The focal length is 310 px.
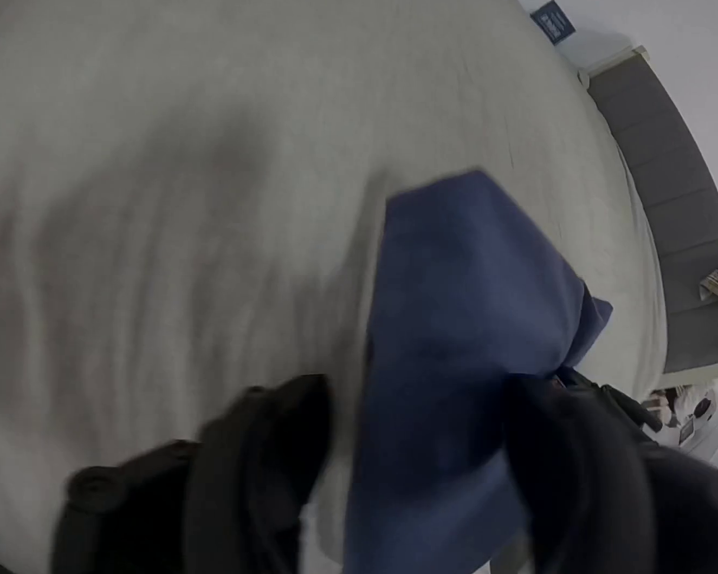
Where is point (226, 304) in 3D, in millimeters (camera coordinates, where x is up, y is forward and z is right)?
(-7, 99, -45)

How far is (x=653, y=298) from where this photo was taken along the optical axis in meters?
0.528

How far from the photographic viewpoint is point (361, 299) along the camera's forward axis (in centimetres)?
13.0

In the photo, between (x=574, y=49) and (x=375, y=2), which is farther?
(x=574, y=49)

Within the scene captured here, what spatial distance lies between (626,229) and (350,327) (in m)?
0.714

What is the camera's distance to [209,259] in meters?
0.098

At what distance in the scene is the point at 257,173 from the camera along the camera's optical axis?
0.362 feet

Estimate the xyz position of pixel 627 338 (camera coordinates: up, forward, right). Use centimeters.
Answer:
(-11.0, 39.6, 45.6)

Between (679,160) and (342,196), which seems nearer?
(342,196)

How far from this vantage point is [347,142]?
0.446 feet

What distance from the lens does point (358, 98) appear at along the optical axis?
0.144 metres

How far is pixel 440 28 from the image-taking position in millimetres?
211

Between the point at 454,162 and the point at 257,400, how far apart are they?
0.176 m

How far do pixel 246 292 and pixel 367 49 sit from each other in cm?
16.1

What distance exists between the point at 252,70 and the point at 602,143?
0.828 meters

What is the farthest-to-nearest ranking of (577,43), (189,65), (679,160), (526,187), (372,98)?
1. (577,43)
2. (679,160)
3. (526,187)
4. (372,98)
5. (189,65)

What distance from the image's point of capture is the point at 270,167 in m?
0.113

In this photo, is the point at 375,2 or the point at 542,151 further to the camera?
the point at 542,151

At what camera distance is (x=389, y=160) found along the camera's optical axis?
15.0 cm

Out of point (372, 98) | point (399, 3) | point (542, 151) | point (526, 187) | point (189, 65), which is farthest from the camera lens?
point (542, 151)

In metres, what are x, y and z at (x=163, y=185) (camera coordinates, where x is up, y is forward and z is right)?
(0.031, 0.090, -0.068)

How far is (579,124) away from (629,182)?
37.4 centimetres

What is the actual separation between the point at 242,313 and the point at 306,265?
0.031 m
